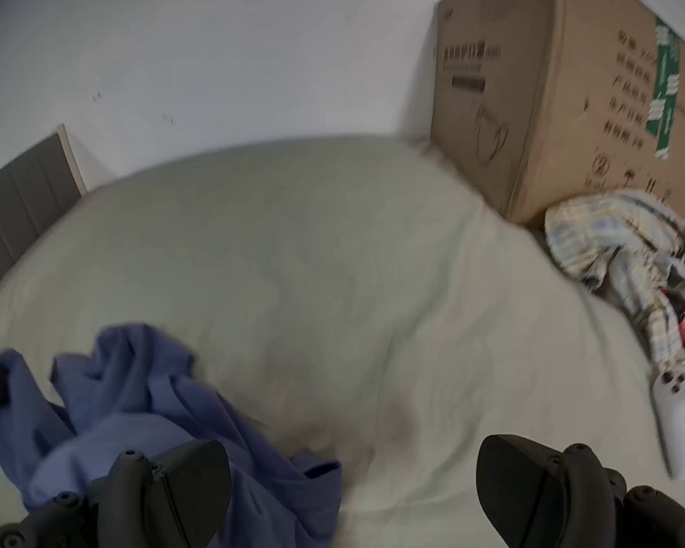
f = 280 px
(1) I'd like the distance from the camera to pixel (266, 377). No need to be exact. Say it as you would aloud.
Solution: two hundred six millimetres
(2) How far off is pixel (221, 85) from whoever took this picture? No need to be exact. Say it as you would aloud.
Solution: seven hundred fifty-four millimetres
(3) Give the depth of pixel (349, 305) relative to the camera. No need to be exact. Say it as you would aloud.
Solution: two hundred sixty-one millimetres
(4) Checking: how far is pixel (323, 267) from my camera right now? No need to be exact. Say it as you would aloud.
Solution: three hundred eight millimetres
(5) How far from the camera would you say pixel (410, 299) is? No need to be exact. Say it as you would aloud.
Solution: two hundred sixty-four millimetres
